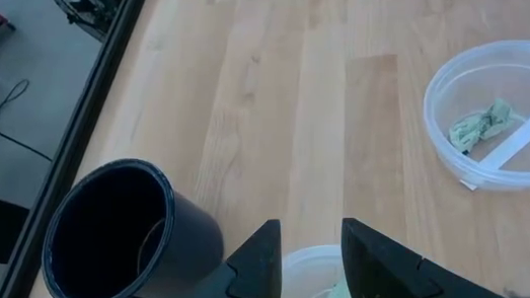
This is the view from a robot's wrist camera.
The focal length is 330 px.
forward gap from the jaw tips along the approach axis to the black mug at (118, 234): 14.2 centimetres
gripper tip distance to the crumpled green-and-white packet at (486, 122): 21.1 centimetres
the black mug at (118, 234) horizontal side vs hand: Left
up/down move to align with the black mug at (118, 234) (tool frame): Down: 8.7 centimetres
